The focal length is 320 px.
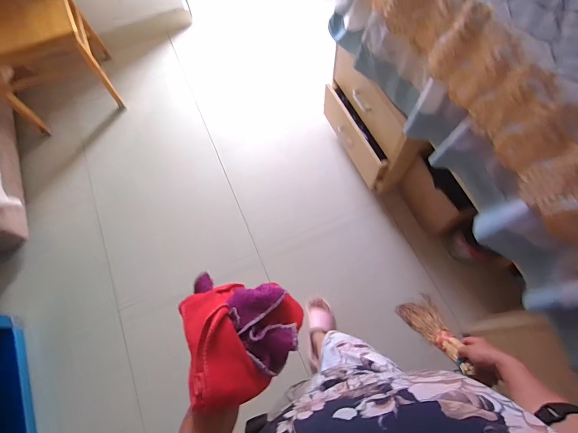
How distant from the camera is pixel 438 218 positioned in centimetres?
131.2

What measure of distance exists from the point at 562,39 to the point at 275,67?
157.5 centimetres

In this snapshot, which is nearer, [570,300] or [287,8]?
[570,300]

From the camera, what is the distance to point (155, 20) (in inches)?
71.61

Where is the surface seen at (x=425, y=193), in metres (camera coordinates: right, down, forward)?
(0.569, -0.094, 1.325)

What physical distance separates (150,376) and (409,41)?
143.2 cm

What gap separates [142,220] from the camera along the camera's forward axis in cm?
156.7

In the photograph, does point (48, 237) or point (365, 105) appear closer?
point (365, 105)

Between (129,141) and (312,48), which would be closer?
(129,141)

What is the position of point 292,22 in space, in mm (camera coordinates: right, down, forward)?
(22, -1206, 1980)

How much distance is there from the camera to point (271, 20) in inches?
78.95

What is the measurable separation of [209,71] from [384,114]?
120.8 cm

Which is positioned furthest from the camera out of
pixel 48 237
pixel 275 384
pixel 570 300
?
pixel 48 237

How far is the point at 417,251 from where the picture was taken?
138.3 centimetres

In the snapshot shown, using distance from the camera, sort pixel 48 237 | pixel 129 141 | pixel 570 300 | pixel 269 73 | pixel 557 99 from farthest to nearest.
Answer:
pixel 269 73, pixel 129 141, pixel 48 237, pixel 570 300, pixel 557 99

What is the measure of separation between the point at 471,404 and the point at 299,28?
2.155m

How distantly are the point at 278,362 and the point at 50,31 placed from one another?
5.823 ft

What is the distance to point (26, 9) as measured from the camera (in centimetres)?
133.9

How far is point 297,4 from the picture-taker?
2056 millimetres

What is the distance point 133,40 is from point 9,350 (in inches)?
64.69

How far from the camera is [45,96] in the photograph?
1.503 metres

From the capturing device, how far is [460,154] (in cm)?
81.9

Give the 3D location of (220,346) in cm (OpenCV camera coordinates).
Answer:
(-7.9, 15.0, 36.7)
